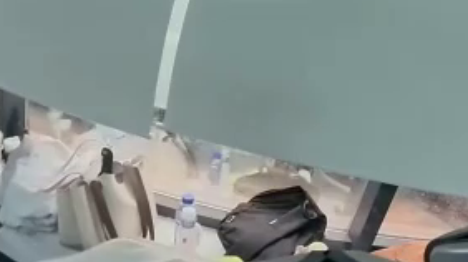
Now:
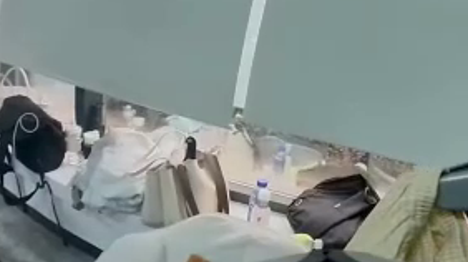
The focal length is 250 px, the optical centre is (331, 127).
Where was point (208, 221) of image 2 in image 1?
[124, 246]
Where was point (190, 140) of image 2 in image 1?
[105, 151]
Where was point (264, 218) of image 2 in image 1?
[191, 239]
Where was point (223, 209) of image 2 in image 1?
[147, 228]
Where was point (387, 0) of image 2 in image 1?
out of view
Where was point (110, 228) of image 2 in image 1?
[31, 247]
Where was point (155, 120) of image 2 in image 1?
[83, 122]
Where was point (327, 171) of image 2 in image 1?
[269, 179]
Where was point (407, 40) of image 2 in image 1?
[350, 43]
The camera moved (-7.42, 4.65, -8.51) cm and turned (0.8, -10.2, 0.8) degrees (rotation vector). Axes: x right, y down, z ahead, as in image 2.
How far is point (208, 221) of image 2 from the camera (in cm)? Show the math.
Match in image 1: (124, 246)
Lens distortion: too large to triangulate
Estimated depth ≈ 67.2 cm
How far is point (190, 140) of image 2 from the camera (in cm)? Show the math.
Match in image 1: (105, 151)
Lens distortion: too large to triangulate
Estimated depth ≈ 81.0 cm
